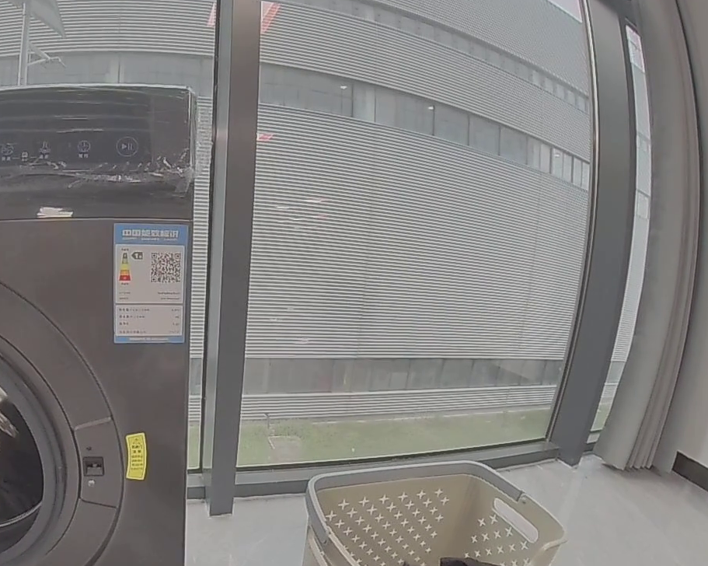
**What's the camera depth reading for the surface at x=520, y=342? (Unit: centimetres)**
156.2 centimetres

**Which is nearer to the camera, would you say: the surface at x=113, y=532 or the surface at x=380, y=176?**
The surface at x=113, y=532

**Estimate, in the real 3D scene, the distance from the surface at x=64, y=352 to the surface at x=348, y=492. (Unit: centimetres)**
50.6 centimetres

**What's farther from the viewpoint: the surface at x=263, y=479 or the surface at x=64, y=352?**
The surface at x=263, y=479

**How far does the camera sit from the surface at x=444, y=219? (Unit: centimetres)**
131.7 centimetres

**What distance separates the surface at x=348, y=492 from the camera? (Unit: centimetres)**
62.3 centimetres

**Straight-line distance, the surface at x=113, y=532 to the surface at x=444, y=219? (Unit: centimetres)**
121.4 centimetres

**Tell me how far it is between the surface at x=263, y=479 and the surface at x=520, y=342. (Unit: centimetres)**
107.0 centimetres

